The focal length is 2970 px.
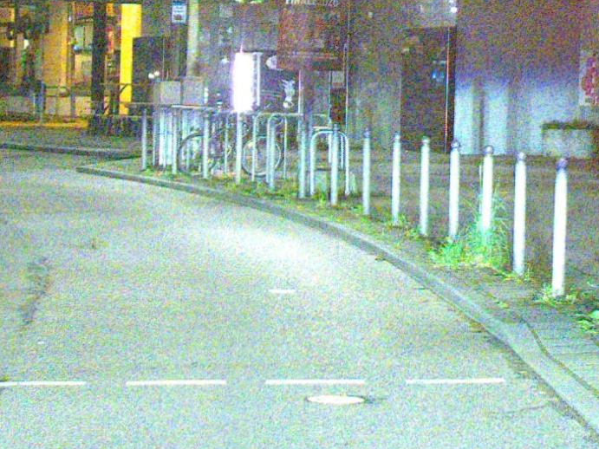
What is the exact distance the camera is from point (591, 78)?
2163 inches

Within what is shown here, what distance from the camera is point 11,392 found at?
48.5ft

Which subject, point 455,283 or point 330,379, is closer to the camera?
point 330,379

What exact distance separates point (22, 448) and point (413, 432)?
1738 millimetres

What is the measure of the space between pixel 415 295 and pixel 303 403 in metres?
6.69

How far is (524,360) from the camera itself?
16.2 meters

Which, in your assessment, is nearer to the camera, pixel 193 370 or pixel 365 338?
pixel 193 370

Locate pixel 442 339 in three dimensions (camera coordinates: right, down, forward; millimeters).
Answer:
(846, 672, 17553)

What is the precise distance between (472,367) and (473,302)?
432cm

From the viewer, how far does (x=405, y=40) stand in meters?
57.0

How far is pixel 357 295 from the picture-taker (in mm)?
20933

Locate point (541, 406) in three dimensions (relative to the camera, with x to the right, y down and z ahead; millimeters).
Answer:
(1142, 858, 14066)

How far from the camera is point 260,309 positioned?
19774 mm

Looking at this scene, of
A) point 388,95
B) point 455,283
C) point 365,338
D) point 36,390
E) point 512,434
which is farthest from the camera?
point 388,95

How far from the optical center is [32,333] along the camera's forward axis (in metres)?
17.8

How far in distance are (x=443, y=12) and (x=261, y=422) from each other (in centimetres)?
4250

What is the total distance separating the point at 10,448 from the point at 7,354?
4.29m

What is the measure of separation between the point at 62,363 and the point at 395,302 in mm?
4403

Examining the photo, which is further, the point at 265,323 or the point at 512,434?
the point at 265,323

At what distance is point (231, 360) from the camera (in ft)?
53.1

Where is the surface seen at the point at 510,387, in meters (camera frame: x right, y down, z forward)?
(1.05, 0.81, 14.88)

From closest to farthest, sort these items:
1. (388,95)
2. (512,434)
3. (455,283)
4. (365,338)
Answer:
1. (512,434)
2. (365,338)
3. (455,283)
4. (388,95)

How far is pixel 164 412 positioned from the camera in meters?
13.8
